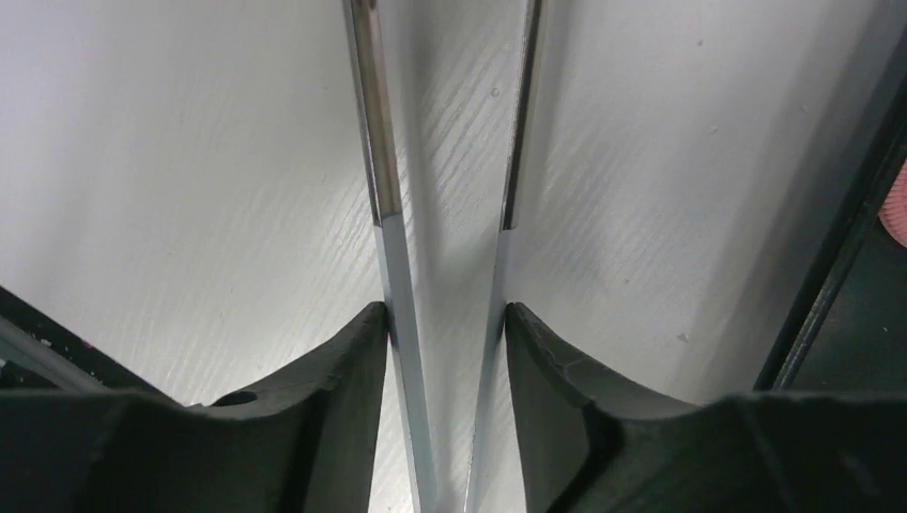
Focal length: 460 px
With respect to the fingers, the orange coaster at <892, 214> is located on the right.
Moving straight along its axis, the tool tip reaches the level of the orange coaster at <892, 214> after 0.9 cm.
